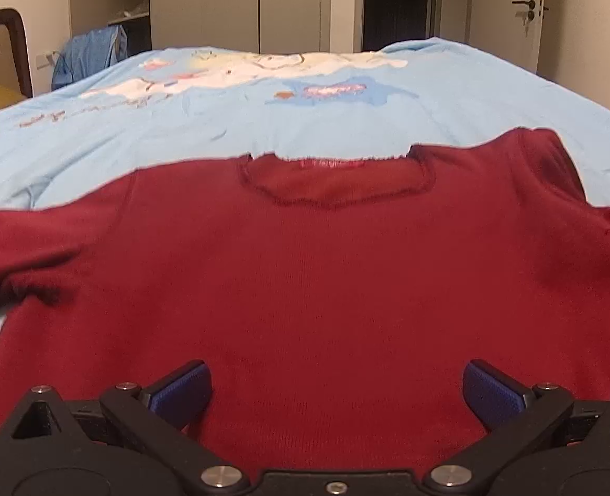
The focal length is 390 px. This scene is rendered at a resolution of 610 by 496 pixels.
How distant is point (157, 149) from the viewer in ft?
1.544

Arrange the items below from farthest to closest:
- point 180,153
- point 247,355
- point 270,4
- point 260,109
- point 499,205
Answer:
point 270,4 → point 260,109 → point 180,153 → point 499,205 → point 247,355

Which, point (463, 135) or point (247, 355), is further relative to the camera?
point (463, 135)

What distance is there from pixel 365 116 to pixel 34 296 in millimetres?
482

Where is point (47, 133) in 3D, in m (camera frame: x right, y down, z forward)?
(-0.529, -0.239, 0.654)

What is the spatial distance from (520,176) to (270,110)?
43.0 cm

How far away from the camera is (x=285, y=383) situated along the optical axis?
15.4 centimetres

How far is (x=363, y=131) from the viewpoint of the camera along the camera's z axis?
1.587 feet

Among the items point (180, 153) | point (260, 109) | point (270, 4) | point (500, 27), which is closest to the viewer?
point (180, 153)

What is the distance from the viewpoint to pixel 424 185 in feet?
1.003

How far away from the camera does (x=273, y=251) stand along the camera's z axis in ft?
0.759

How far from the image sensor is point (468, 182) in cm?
30.3

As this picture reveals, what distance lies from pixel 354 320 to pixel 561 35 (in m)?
2.617

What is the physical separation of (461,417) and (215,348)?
111mm

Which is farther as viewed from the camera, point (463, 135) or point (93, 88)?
point (93, 88)

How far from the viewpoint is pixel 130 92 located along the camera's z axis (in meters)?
0.953

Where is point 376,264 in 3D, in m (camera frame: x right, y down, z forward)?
(0.039, 0.009, 0.214)

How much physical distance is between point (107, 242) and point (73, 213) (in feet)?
0.236

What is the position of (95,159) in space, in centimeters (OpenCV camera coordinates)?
(-27.5, -11.8, 45.2)

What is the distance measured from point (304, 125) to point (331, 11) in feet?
7.765

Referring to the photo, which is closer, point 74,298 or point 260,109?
point 74,298

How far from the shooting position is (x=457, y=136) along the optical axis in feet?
1.514

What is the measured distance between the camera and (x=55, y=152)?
0.497 m
